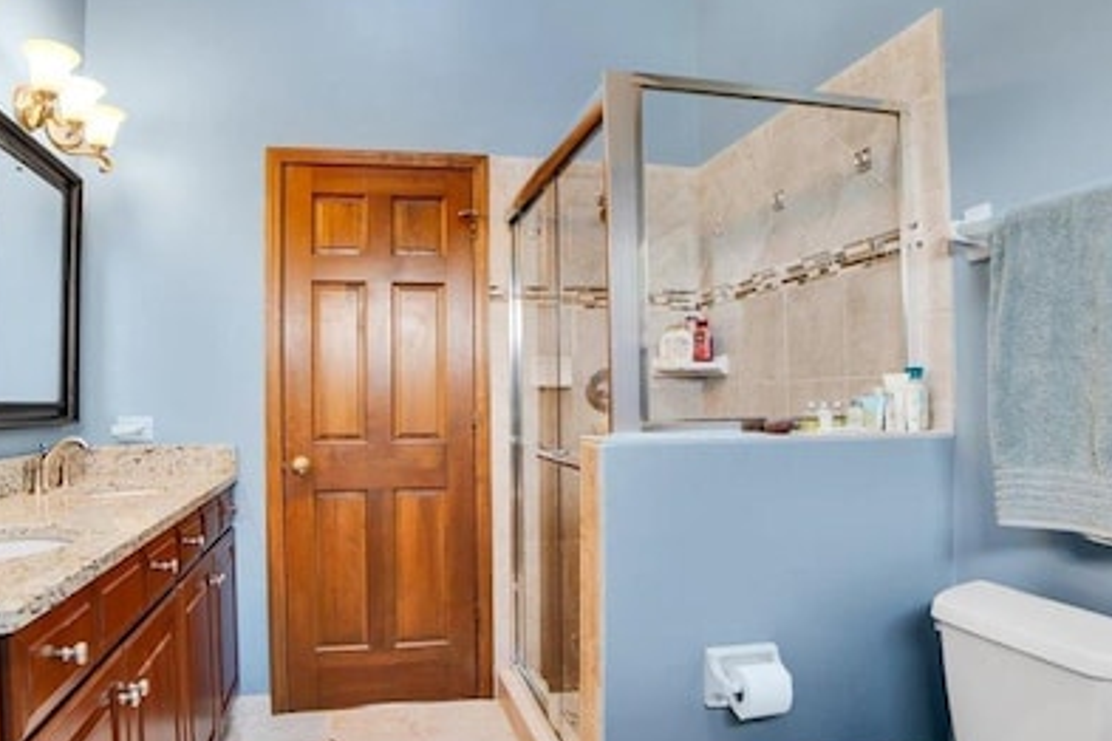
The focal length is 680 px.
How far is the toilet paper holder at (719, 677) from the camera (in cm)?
147.9
